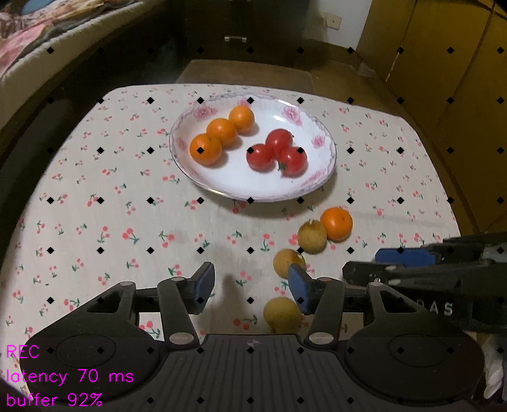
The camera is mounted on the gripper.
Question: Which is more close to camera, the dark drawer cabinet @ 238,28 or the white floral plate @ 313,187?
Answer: white floral plate

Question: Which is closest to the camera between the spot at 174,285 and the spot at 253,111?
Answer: spot at 174,285

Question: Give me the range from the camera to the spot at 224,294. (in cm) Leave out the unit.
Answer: 19.1

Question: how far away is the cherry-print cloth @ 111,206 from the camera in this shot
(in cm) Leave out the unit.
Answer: 21.8

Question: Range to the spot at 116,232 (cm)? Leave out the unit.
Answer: 20.5

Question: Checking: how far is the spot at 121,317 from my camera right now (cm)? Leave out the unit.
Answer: 6.4

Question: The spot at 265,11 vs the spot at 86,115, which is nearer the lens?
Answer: spot at 86,115

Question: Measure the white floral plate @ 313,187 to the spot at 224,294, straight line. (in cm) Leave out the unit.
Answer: 12.5

